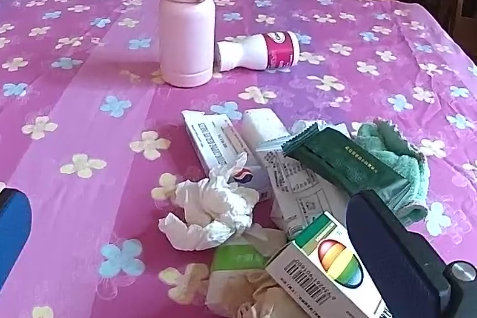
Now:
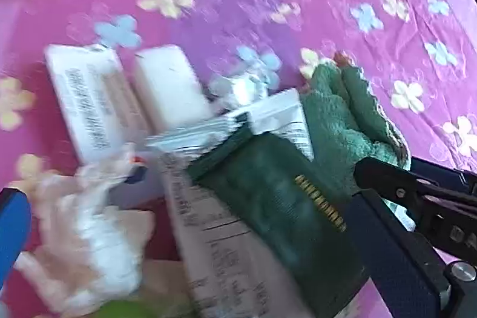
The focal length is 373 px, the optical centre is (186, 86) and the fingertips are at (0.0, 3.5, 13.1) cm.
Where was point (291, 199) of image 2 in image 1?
[343, 157]
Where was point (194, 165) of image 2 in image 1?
[288, 145]
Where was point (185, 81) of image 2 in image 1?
[276, 125]
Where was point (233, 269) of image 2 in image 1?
[312, 211]
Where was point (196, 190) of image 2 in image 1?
[288, 170]
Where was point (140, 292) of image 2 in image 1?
[249, 238]
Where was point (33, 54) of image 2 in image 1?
[167, 120]
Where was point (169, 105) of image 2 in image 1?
[267, 135]
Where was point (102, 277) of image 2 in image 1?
[230, 210]
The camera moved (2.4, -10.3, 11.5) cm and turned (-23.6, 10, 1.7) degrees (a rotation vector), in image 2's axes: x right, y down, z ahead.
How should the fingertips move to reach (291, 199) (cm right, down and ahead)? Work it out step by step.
Match in image 1: (343, 157)
Lens distortion: large, but it has little effect on this depth
Without the rotation = (343, 157) rotated by (23.6, -10, -1.7) degrees = (271, -2)
Parallax in y = -2 − 199 = -201 px
Pixels from centre = -2 − 86 = -88 px
Depth = (focal length × move down − pixels from centre × move ahead) / parallax = (373 × (-10.3) − (-88) × 11.5) / (-201) = (-3841.9 − (-1012)) / (-201) = -2829.9 / (-201) = 14.1 cm
Right of the camera ≈ 4.3 cm
Down from the camera ≈ 4.6 cm
From the fingertips = (right, down, depth) − fingertips = (4.3, 4.6, 14.1) − (0.0, 3.5, 13.1) = (4.3, 1.1, 1.0) cm
Between the fingers? maybe
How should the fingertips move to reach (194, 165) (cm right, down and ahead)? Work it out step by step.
Match in image 1: (288, 145)
Lens distortion: small
Without the rotation = (288, 145) rotated by (23.6, -10, -1.7) degrees = (221, -13)
Parallax in y = -13 − 165 = -178 px
Pixels from centre = -13 − 86 = -99 px
Depth = (focal length × move down − pixels from centre × move ahead) / parallax = (373 × (-10.3) − (-99) × 11.5) / (-178) = (-3841.9 − (-1138.5)) / (-178) = -2703.4 / (-178) = 15.2 cm
Right of the camera = (x − centre x) × depth / focal length = (194 − 186) × 15.2 / 373 = 0.3 cm
Down from the camera = (y − centre y) × depth / focal length = (165 − 86) × 15.2 / 373 = 3.2 cm
From the fingertips = (right, down, depth) − fingertips = (0.3, 3.2, 15.2) − (0.0, 3.5, 13.1) = (0.3, -0.3, 2.1) cm
Between the fingers? no
